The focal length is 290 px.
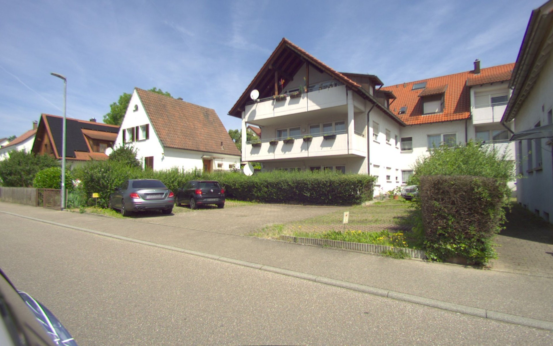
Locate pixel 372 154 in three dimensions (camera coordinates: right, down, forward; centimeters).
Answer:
(639, -108, 1830)

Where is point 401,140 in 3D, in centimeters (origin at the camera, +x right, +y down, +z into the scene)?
(1138, -271, 2534)

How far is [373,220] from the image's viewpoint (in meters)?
9.39

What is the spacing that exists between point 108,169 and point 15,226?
16.6 ft

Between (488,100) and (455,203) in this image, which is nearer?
(455,203)

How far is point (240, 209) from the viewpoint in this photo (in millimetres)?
14767

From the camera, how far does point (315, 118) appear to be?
19.3 meters

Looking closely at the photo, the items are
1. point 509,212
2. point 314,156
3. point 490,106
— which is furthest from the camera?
point 490,106

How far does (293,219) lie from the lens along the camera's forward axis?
34.4 feet

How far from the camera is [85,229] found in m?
8.60

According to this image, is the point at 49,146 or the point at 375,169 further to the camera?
the point at 49,146

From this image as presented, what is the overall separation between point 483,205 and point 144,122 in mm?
24776

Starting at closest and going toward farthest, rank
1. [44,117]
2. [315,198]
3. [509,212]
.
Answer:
[509,212], [315,198], [44,117]

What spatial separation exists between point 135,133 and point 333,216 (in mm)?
20572

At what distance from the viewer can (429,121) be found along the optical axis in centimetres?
2375

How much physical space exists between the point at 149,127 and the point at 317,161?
1419 cm

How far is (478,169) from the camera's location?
4.69m

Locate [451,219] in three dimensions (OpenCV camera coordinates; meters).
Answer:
(2.87, 0.74, 4.61)

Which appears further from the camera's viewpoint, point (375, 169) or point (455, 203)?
point (375, 169)

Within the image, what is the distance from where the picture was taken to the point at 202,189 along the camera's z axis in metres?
14.0

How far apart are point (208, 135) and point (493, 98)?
24.2 meters

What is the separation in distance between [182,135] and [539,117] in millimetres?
22920

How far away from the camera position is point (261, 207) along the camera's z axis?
629 inches
